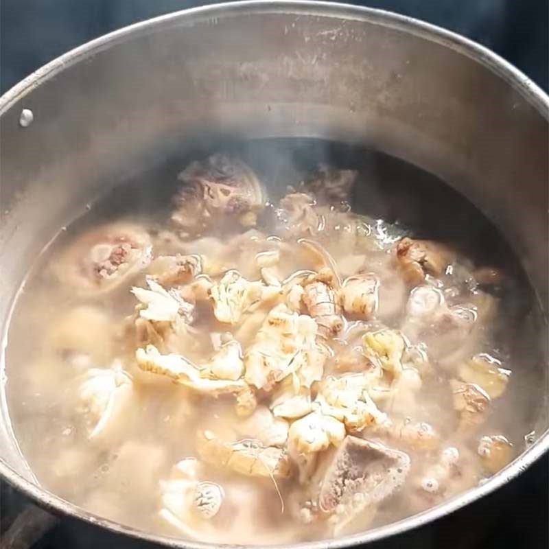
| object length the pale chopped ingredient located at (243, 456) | 6.0 cm |
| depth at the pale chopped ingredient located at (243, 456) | 80.4 cm |
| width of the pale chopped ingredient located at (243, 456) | 2.2 cm |
